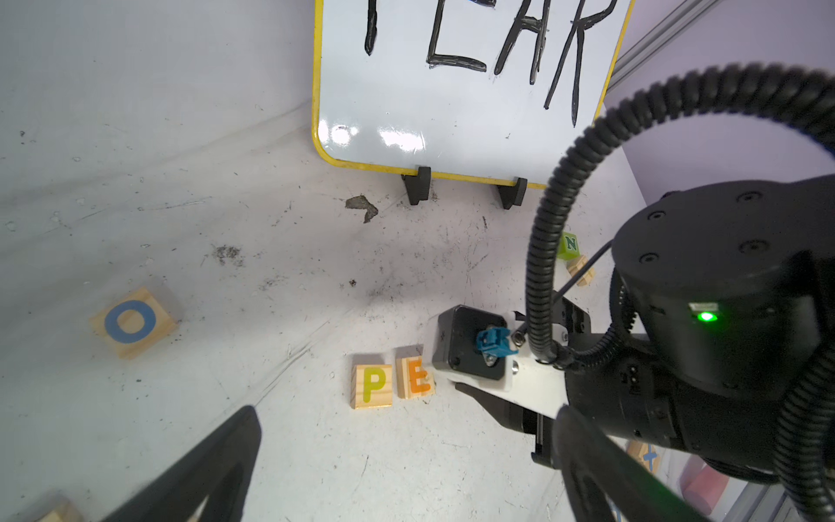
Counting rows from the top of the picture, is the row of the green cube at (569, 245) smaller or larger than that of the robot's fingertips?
smaller

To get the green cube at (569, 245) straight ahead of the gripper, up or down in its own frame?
down

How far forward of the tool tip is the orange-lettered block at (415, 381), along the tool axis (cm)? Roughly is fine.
11 centimetres

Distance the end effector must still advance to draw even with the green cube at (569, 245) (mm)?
290 millimetres

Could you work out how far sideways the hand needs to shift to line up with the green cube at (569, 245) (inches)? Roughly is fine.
right 8 inches

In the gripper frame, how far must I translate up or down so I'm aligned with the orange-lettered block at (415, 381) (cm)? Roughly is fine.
down 11 centimetres

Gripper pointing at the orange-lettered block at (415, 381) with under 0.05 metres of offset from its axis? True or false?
false

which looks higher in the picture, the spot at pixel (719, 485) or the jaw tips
the jaw tips

